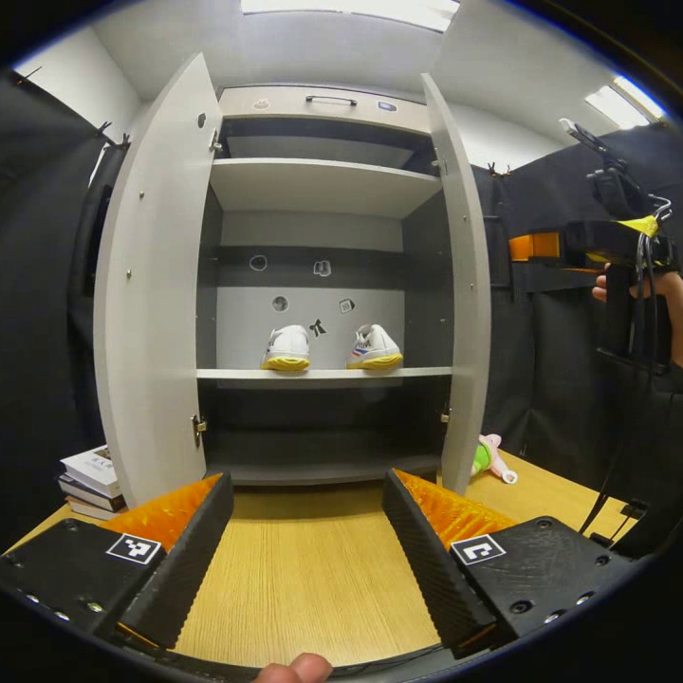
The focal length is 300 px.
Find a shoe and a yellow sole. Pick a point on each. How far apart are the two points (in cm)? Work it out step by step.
Shoe: pixel (373, 354), depth ≈ 46.5 cm
Yellow sole: pixel (280, 363), depth ≈ 46.8 cm
Gap in the image plane ≈ 14.5 cm
Depth gap = 46.8 - 46.5 = 0.3 cm
Total distance = sqrt(gap in the image plane^2 + depth gap^2) = sqrt(14.5^2 + 0.3^2) = 14.5 cm
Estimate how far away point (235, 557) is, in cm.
34.5
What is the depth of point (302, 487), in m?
0.587
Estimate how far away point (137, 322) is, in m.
0.265
